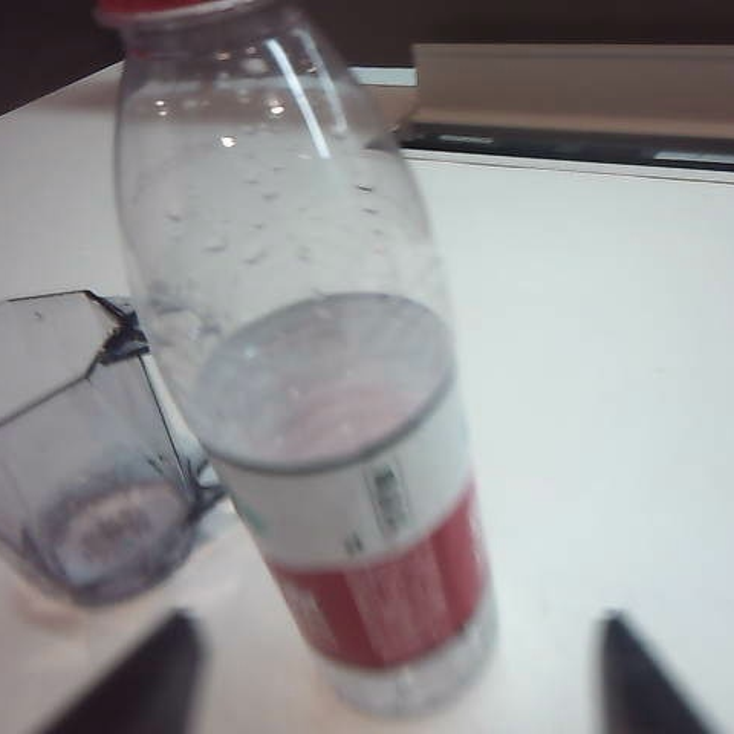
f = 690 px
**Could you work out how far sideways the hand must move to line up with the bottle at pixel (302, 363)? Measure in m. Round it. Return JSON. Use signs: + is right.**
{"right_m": -0.02}

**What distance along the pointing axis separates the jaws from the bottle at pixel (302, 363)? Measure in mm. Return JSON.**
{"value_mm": 49}

